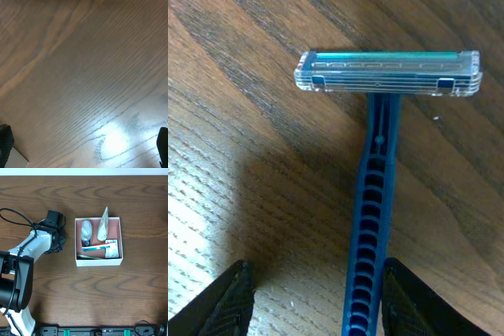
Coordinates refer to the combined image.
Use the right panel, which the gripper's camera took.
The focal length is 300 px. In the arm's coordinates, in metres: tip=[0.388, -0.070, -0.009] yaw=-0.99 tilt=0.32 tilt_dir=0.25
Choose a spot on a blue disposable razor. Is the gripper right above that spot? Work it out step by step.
Blue disposable razor: at (378, 159)
Going straight down, the gripper lands at: (304, 267)
Offset right in the image ≈ 0.021 m
Offset up in the image ≈ 0.038 m
Image right, in the arm's axes = (cos(yaw), sin(yaw)) = (cos(-0.99), sin(-0.99)) = (0.549, -0.836)
Image up, in the arm's axes = (-sin(yaw), cos(yaw)) = (0.836, 0.549)
Move = offset right × image right + offset up × image up = 0.021 × (0.549, -0.836) + 0.038 × (0.836, 0.549) = (0.043, 0.003) m
Target = tip + move = (0.388, -0.070) + (0.043, 0.003) = (0.431, -0.067) m
Distance to move = √(0.043² + 0.003²) = 0.043 m
Lined up (within 0.02 m)? 0.043 ≥ 0.02, so no
